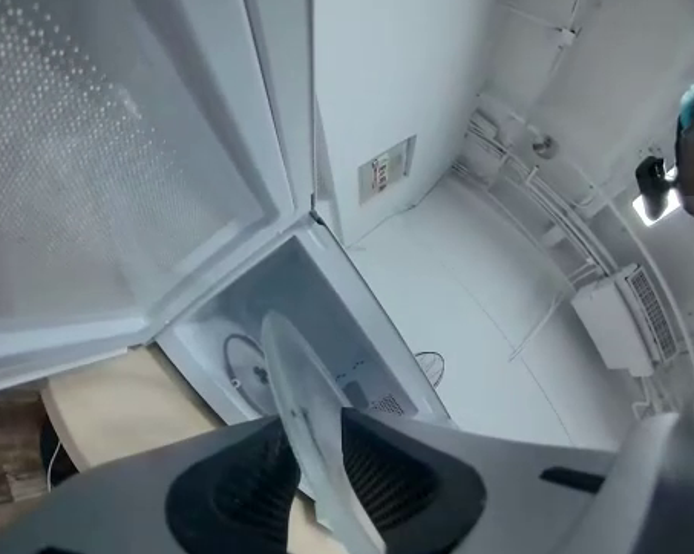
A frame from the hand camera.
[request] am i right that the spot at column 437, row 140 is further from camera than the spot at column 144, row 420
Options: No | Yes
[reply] Yes
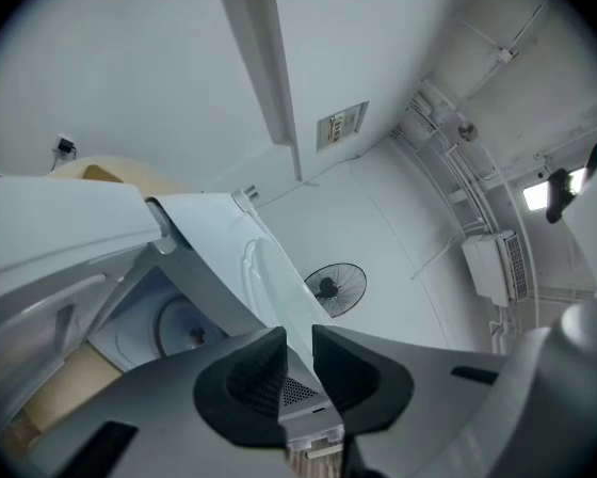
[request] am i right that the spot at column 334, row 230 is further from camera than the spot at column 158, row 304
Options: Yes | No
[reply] Yes
